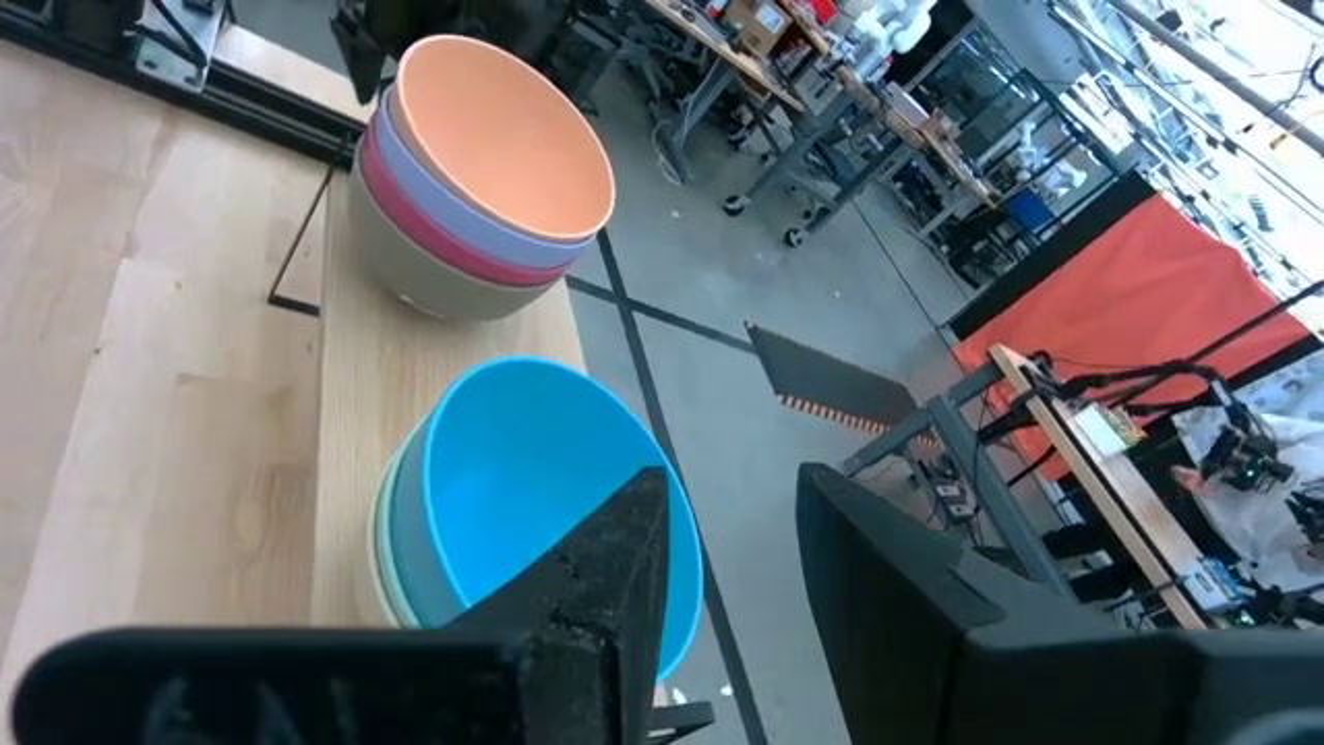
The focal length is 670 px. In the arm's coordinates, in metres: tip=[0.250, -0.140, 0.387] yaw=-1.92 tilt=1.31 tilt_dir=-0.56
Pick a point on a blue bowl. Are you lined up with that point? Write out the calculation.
Blue bowl: at (530, 443)
Spot straight below the gripper: below the picture
Error right in the picture: about 0.034 m
Error up in the picture: about 0.161 m
Picture right, in the arm's axes = (cos(yaw), sin(yaw)) = (cos(-1.92), sin(-1.92)) = (-0.342, -0.940)
Picture up, in the arm's axes = (-sin(yaw), cos(yaw)) = (0.940, -0.342)
Move = error right * picture right + error up * picture up = 0.034 * (-0.342, -0.940) + 0.161 * (0.940, -0.342) = (0.140, -0.087) m
Target = tip + move = (0.250, -0.140) + (0.140, -0.087) = (0.390, -0.227) m
Distance to move = sqrt(0.140^2 + (-0.087)^2) = 0.165 m
Lined up (within 0.02 m)? 0.165 >= 0.02, so no
